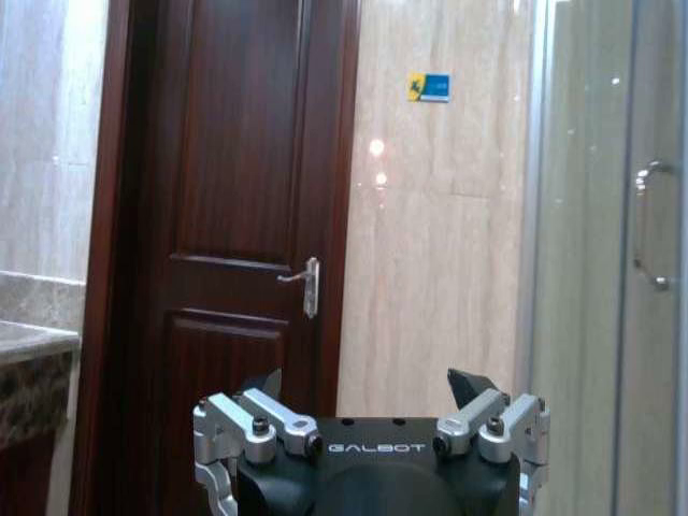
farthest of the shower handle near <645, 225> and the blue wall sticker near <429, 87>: the blue wall sticker
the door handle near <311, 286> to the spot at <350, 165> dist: 33 cm
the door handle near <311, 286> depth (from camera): 117 cm
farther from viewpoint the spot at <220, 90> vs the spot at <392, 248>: the spot at <220, 90>
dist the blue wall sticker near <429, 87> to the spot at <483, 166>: 24 cm
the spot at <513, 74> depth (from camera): 106 cm
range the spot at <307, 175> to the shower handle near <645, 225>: 90 cm
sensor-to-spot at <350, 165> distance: 108 cm
